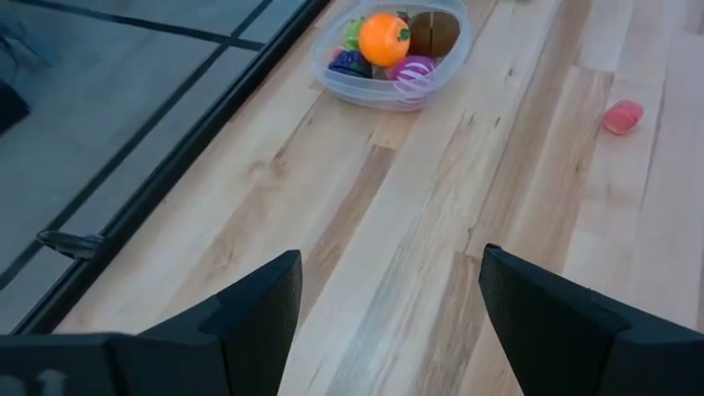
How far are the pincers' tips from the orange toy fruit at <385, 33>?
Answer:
0.324 m.
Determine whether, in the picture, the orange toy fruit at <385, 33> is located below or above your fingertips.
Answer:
Above.
